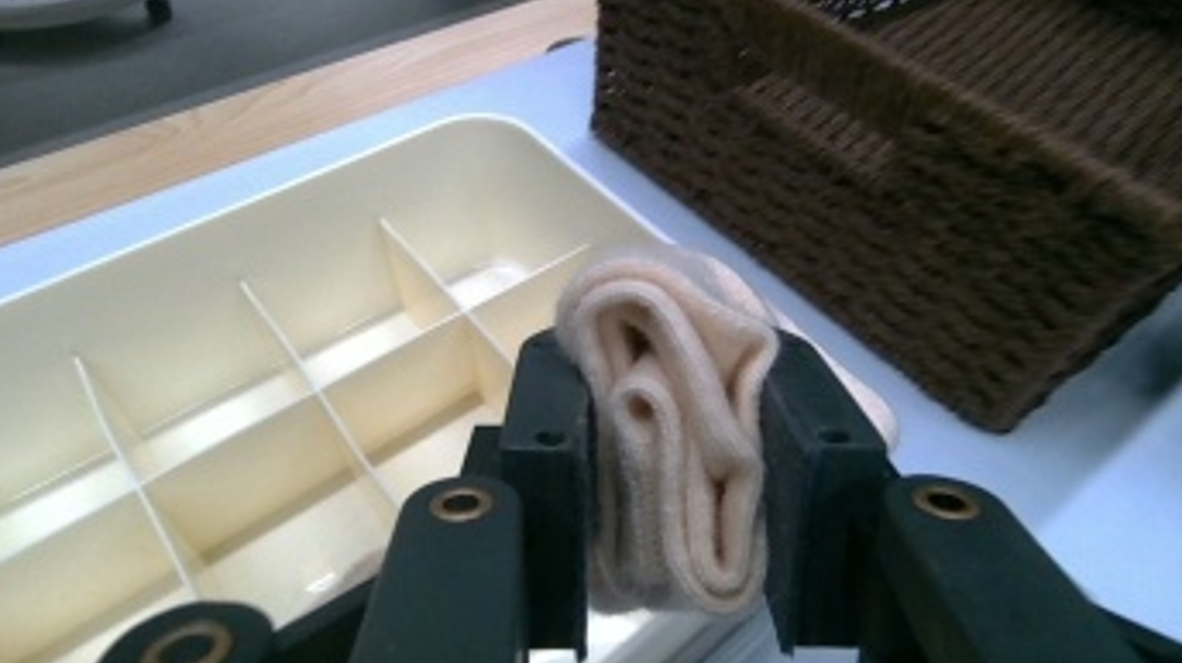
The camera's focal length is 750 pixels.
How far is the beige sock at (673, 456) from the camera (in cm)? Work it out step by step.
Physical size ≈ 4.4 cm
Endpoints: (673, 249), (673, 606)
Size in the image = 606 − 249 = 357 px
Distance from the camera = focal length × physical size ÷ size in the image = 750 × 4.4 ÷ 357 = 9.2 cm
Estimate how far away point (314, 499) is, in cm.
26.2
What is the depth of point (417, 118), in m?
0.422
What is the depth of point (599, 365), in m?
0.093
